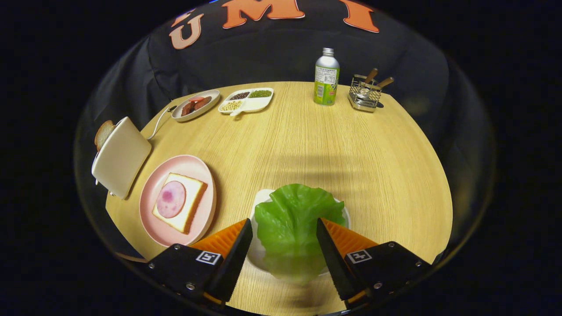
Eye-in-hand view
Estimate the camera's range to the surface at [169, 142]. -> The depth is 12.8 inches.
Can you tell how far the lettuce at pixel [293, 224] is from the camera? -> Roughly 5.4 inches.
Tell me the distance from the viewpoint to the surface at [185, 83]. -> The surface at [185, 83] sits about 25.3 inches away.
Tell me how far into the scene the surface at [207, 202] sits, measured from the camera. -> It's roughly 8.0 inches from the lens.
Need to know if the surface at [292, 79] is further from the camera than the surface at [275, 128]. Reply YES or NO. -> YES
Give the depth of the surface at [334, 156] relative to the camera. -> The depth is 10.1 inches.
